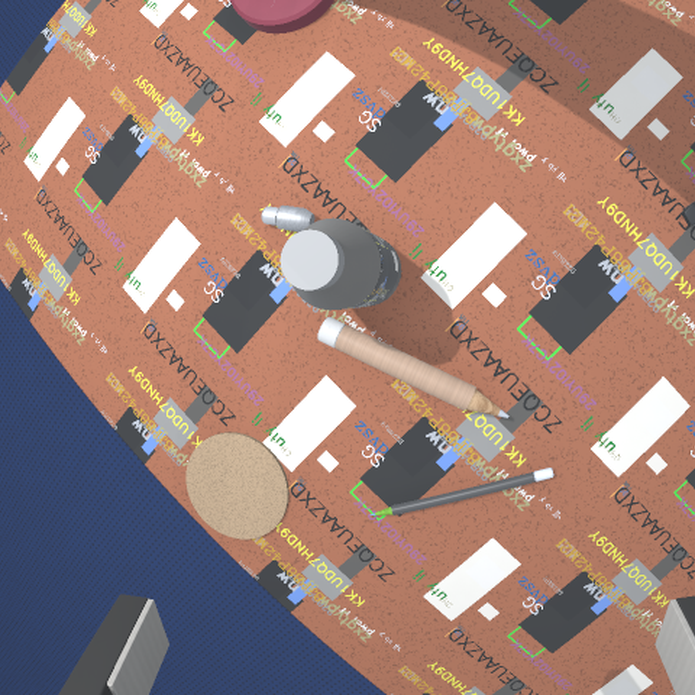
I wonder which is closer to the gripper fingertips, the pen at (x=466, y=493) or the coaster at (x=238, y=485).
pen

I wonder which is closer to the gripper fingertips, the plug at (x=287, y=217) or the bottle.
bottle

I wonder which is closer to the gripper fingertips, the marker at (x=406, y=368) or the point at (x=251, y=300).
marker at (x=406, y=368)

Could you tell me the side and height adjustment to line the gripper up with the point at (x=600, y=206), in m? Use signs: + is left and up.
-0.135, 0.053

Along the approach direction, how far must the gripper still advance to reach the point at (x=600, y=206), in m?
0.328

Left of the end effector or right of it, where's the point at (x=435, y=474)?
right

